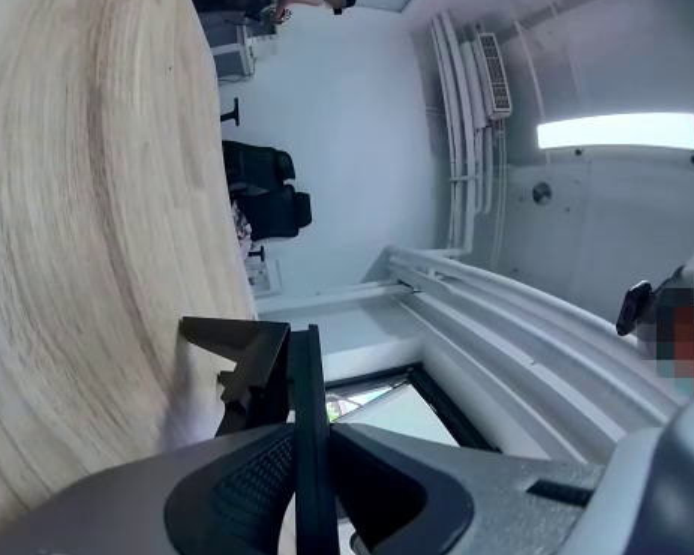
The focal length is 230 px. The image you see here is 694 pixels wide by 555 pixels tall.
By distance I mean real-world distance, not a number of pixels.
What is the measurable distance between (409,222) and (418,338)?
59.99 inches

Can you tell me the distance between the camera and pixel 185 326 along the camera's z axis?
0.155 meters

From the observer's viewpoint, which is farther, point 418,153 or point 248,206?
point 418,153

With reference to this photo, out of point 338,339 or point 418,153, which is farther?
point 418,153

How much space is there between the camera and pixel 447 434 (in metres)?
1.202

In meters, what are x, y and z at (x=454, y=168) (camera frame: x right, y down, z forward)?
(1.200, -1.222, 2.393)

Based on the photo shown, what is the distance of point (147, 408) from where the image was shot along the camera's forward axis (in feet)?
0.290

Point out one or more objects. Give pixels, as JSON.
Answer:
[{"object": "handset", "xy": [305, 432]}]

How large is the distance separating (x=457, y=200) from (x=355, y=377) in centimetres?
215.3

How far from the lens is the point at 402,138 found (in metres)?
2.458

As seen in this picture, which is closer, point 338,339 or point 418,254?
point 338,339

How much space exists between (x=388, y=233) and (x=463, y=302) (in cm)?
136.3

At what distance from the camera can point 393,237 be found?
8.891ft

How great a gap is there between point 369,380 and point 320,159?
2.139 meters

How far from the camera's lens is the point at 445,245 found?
9.601ft

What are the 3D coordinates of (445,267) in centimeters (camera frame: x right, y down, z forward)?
(76.4, -8.8, 172.9)

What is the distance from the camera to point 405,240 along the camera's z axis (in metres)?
2.765

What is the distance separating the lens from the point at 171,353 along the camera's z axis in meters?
0.134
